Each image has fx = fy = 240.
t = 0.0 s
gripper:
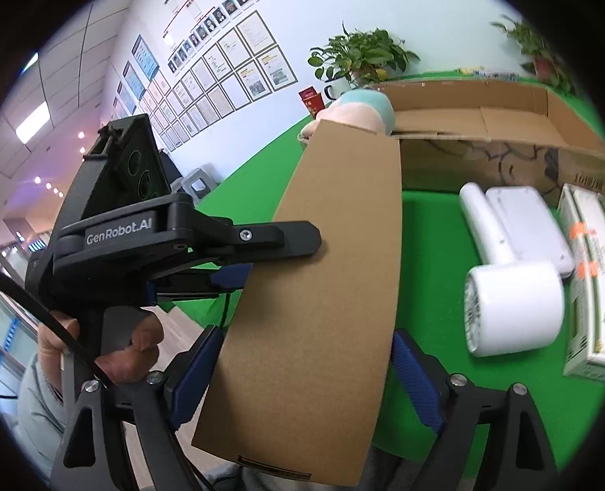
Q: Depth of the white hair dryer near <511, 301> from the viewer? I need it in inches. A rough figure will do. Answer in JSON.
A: {"estimate_in": 3}
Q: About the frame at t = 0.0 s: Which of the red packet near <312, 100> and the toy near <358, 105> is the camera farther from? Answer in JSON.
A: {"estimate": "red packet"}
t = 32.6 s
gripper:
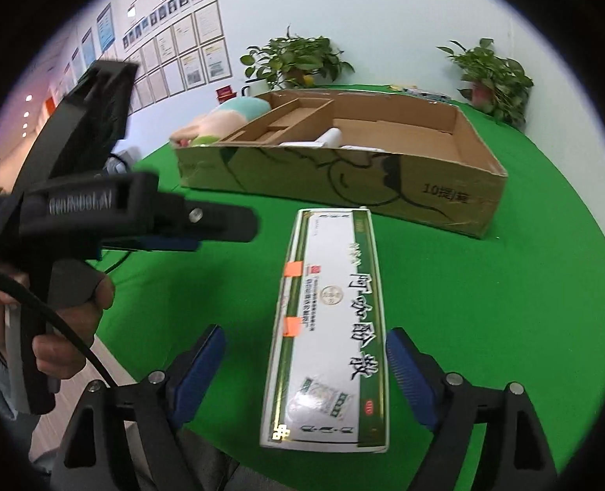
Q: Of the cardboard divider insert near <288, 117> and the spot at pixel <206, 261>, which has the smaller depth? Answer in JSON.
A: {"estimate": "spot at pixel <206, 261>"}
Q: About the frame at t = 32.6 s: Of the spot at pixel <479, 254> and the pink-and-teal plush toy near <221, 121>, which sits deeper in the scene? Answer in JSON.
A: {"estimate": "pink-and-teal plush toy near <221, 121>"}
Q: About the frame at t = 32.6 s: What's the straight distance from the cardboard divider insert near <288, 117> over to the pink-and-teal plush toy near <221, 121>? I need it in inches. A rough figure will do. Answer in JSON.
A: {"estimate_in": 6}
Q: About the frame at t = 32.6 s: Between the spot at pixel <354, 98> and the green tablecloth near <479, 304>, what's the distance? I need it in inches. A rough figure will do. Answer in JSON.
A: {"estimate_in": 20}
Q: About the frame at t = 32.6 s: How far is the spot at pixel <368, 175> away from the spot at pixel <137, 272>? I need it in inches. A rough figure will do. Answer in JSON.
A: {"estimate_in": 11}
